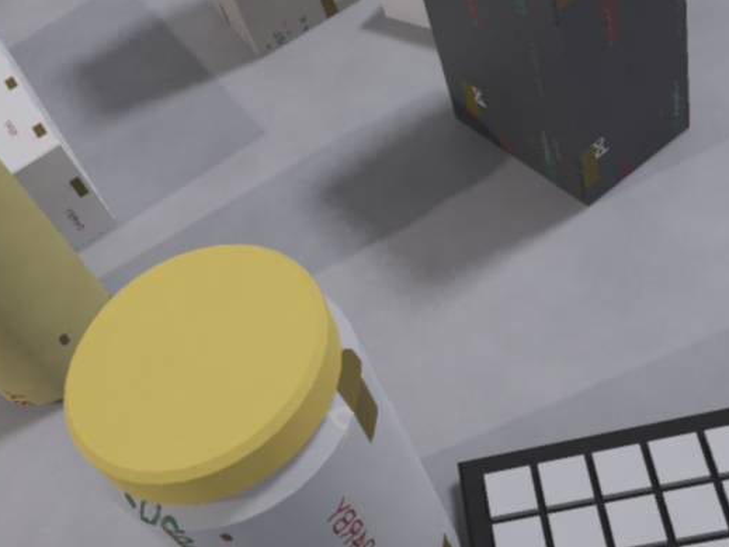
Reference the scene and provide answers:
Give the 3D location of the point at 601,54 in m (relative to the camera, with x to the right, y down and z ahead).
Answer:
(0.091, -0.084, 0.362)

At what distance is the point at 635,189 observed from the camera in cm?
41.3

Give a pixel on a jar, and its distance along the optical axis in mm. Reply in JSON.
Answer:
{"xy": [263, 449], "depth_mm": 206}

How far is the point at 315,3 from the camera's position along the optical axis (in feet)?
1.801

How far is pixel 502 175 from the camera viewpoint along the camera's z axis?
0.441 m

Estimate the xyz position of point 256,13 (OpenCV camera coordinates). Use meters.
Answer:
(-0.061, -0.147, 0.534)

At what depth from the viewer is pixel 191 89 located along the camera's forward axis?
1.821 ft

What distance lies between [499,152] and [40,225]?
0.211 m

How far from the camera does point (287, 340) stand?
218mm

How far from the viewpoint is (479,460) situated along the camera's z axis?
1.107 ft

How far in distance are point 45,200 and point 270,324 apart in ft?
0.934

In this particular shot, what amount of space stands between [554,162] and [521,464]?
145 millimetres

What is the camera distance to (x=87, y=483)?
15.68 inches

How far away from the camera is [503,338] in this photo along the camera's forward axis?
1.261ft
